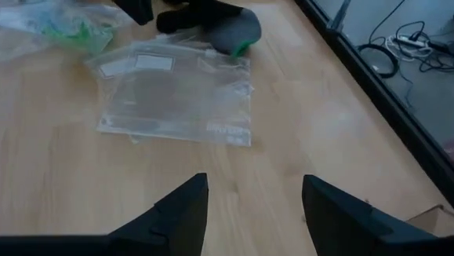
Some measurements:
Q1. Measure the sideways offset of the small cardboard box at column 439, row 221 from the jaws. Use centimetres. Leave out the unit. Positive means right.
A1. 15.2

Q2. Depth to the small cardboard box at column 439, row 221, please. Use centimetres. Leave out the unit.
A2. 19.5

Q3. Self-check: in my camera frame, up or down to aim at the small cardboard box at column 439, row 221?
A3. down

